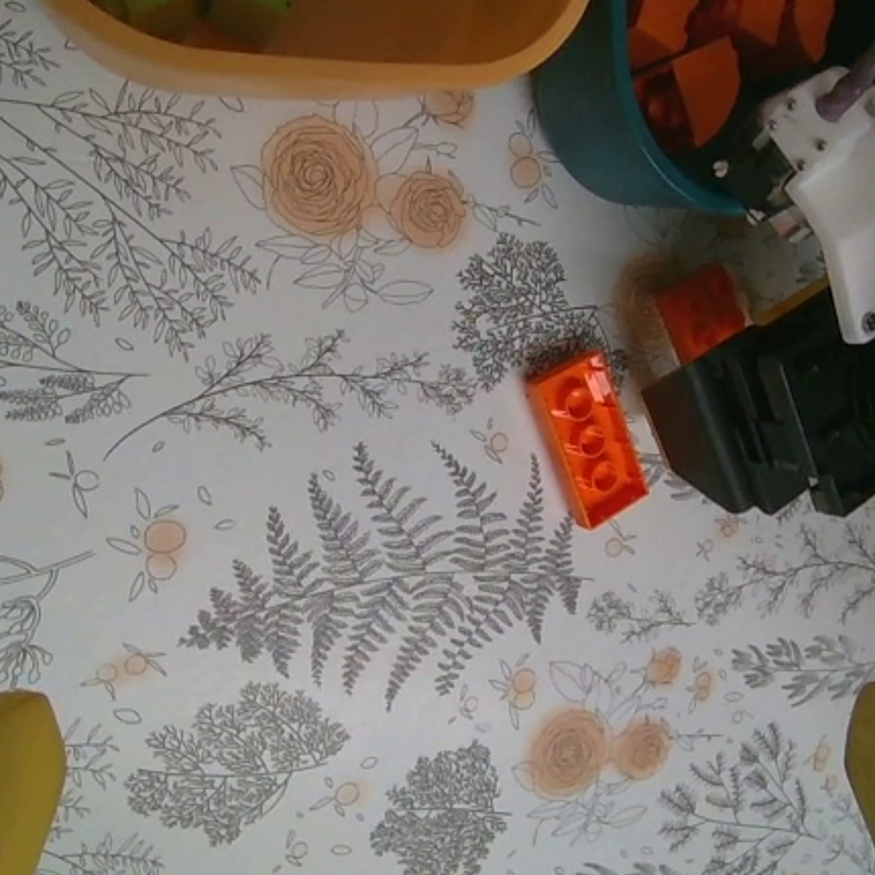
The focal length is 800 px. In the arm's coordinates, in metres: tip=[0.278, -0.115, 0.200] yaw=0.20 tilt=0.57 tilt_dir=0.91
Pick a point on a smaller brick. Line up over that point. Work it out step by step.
Smaller brick: at (701, 316)
Where the gripper would land: (202, 492)
Gap right in the picture ≈ 0.200 m
Gap up in the picture ≈ 0.059 m
Picture right, in the arm's axes = (cos(yaw), sin(yaw)) = (cos(0.20), sin(0.20)) = (0.980, 0.199)
Picture up, in the arm's axes = (-sin(yaw), cos(yaw)) = (-0.199, 0.980)
Move = gap right · picture right + gap up · picture up = 0.200 · (0.980, 0.199) + 0.059 · (-0.199, 0.980) = (0.184, 0.098) m
Goal = tip + move = (0.278, -0.115) + (0.184, 0.098) = (0.462, -0.017) m
Distance to move = √(0.184² + 0.098²) = 0.208 m
Already lined up (within 0.02 m)? 0.208 ≥ 0.02, so no
